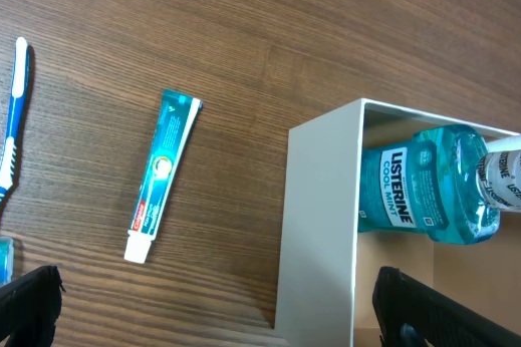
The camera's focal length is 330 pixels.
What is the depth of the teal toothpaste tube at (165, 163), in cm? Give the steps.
Real size ~ 14.1 cm
Opposite edges: (141, 261), (183, 94)
Size in pixels = sqrt((183 - 141)**2 + (261 - 94)**2) = 172 px
Depth = focal length * real size / size in pixels = 330 * 14.1 / 172 = 27.1 cm
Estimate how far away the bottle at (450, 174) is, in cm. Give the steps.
Real size ~ 7.3 cm
Opposite edges: (448, 241), (452, 125)
Size in pixels = sqrt((452 - 448)**2 + (241 - 125)**2) = 116 px
Depth = focal length * real size / size in pixels = 330 * 7.3 / 116 = 20.8 cm
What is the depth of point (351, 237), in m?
0.205
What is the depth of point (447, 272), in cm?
32.8
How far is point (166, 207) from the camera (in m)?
0.272
